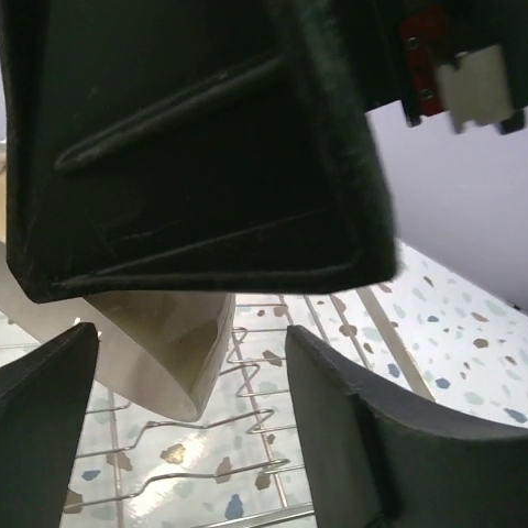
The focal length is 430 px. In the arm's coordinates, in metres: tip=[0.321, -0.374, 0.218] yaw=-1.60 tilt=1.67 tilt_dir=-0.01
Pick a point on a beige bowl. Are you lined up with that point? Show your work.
Beige bowl: at (154, 352)
Spot straight below the gripper: (145, 525)
Error right in the image ≈ -0.012 m, ignoring height (the point only appears right of the landing spot because of the viewpoint)
Error up in the image ≈ -0.023 m, ignoring height (the point only appears above the landing spot because of the viewpoint)
Image right, in the arm's axes = (cos(yaw), sin(yaw)) = (cos(-1.60), sin(-1.60)) = (-0.029, -1.000)
Image up, in the arm's axes = (-sin(yaw), cos(yaw)) = (1.000, -0.029)
Move = error right × image right + error up × image up = -0.012 × (-0.029, -1.000) + (-0.023) × (1.000, -0.029) = (-0.023, 0.013) m
Goal = tip + move = (0.321, -0.374) + (-0.023, 0.013) = (0.298, -0.361) m
Distance to move = √((-0.023)² + 0.013²) = 0.026 m
Lined up (within 0.02 m)? 0.026 ≥ 0.02, so no
